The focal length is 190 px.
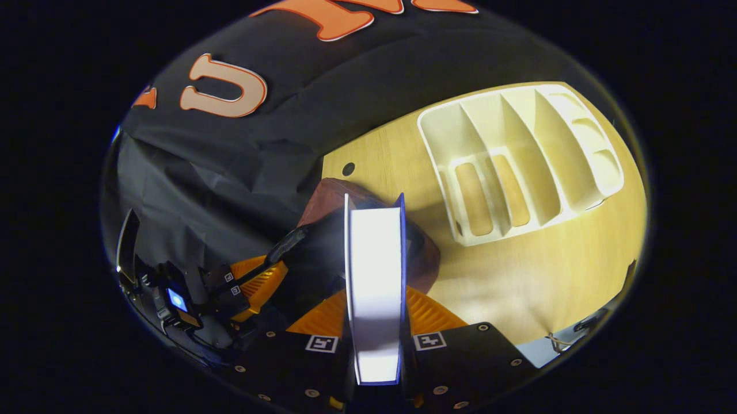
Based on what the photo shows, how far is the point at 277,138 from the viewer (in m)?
0.522

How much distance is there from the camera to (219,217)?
20.47 inches

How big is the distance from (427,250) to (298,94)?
520 mm

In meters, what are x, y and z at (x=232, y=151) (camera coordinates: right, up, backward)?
(-0.522, 0.262, -0.529)

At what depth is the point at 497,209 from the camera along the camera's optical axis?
0.316 m

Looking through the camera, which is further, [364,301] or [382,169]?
[382,169]

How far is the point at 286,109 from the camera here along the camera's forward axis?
402 mm

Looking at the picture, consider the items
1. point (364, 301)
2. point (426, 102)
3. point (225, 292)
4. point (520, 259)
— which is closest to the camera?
point (364, 301)

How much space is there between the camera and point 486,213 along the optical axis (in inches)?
13.06

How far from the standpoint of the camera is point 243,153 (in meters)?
0.553

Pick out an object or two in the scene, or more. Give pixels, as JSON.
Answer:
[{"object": "bench", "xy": [547, 276]}]

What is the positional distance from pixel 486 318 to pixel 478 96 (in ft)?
1.545

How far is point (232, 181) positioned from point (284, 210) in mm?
263

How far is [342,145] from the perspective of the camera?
26.33 inches

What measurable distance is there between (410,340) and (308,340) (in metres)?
0.047

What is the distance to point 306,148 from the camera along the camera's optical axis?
0.616m

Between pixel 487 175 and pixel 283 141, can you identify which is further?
pixel 283 141

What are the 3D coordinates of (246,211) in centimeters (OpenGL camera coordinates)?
(-48.0, 0.2, -60.6)
